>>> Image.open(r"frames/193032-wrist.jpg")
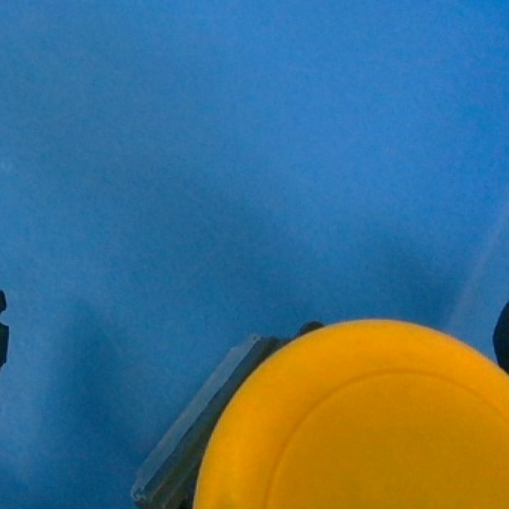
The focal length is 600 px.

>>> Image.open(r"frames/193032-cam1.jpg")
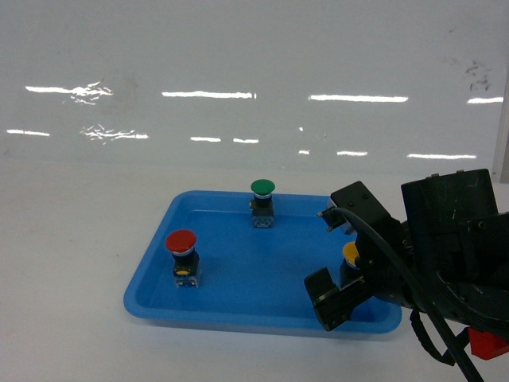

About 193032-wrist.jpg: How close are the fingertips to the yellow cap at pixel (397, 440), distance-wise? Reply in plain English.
I estimate 42 mm.

